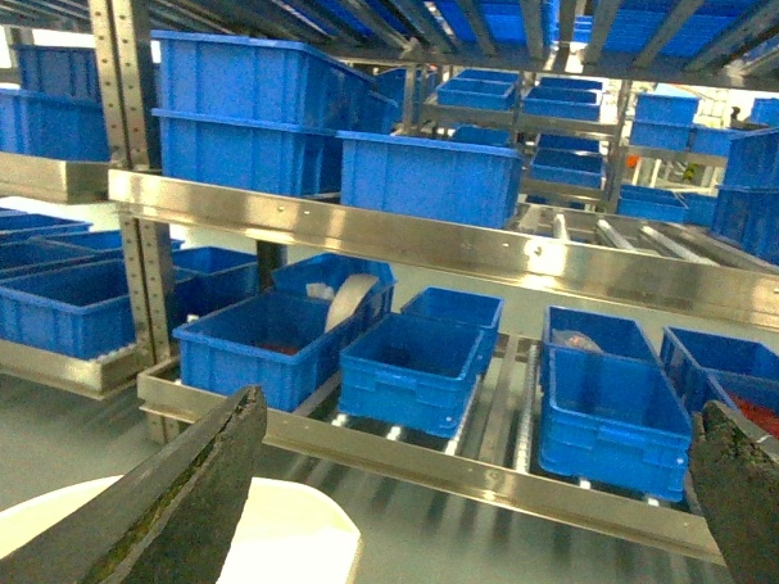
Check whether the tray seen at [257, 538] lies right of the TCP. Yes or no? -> no
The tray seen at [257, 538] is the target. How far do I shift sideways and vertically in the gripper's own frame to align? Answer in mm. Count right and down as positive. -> -94, 177
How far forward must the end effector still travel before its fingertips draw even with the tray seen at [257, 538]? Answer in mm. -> 88
